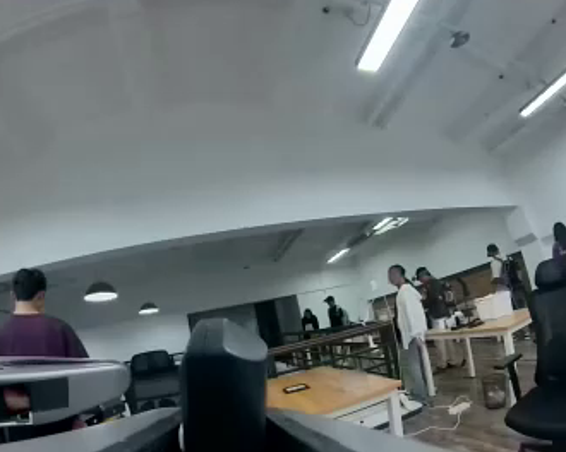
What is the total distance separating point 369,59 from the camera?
1.957 m

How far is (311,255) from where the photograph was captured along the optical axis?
7.628 meters

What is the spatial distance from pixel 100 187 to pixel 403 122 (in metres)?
4.272

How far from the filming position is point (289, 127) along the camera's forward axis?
10.924 feet

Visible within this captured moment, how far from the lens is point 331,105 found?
11.618ft

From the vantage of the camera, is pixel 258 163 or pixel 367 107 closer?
pixel 258 163

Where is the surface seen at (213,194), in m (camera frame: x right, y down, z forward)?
(-0.718, -0.348, 2.695)

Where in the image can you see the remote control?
[227, 403]

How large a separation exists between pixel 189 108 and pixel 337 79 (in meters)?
1.838

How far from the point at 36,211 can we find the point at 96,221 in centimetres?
81.3

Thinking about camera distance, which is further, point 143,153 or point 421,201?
point 421,201

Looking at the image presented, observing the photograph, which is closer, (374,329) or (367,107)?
(374,329)

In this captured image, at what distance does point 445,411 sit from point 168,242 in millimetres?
3329

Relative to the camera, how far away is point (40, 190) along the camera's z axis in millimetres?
2212

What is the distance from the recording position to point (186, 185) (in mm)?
2658

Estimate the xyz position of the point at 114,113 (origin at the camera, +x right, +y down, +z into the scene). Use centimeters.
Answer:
(-199.0, -148.8, 275.0)

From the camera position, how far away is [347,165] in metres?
3.314

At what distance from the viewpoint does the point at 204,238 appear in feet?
8.433
